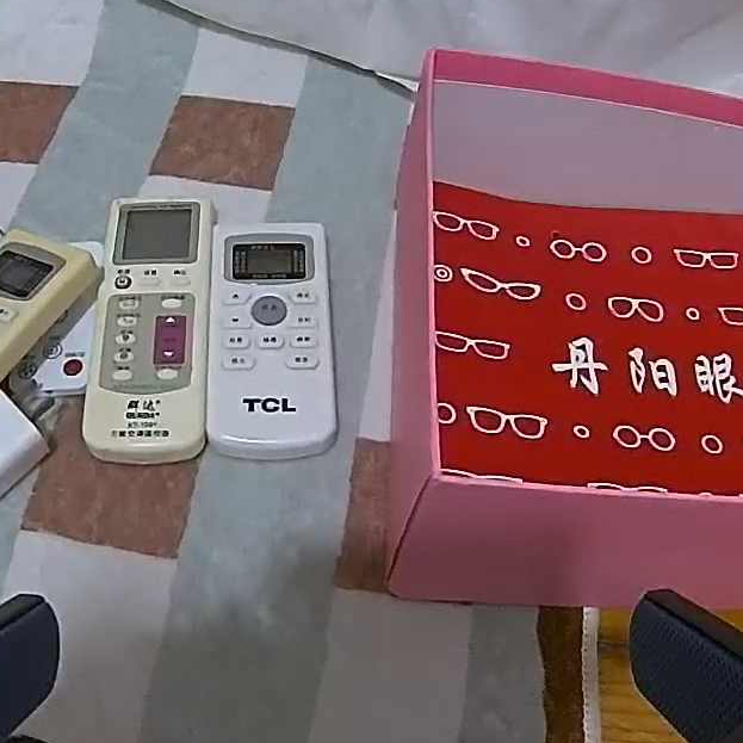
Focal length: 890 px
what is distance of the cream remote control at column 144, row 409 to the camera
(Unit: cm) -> 37.1 cm.
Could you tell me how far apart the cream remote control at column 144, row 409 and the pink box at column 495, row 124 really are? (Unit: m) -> 0.202 m.
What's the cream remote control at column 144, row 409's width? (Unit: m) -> 0.051 m.
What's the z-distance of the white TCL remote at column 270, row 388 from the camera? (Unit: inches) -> 15.1 in.
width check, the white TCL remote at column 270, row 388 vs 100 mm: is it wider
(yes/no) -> No.
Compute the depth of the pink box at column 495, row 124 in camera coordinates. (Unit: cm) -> 38.9 cm.
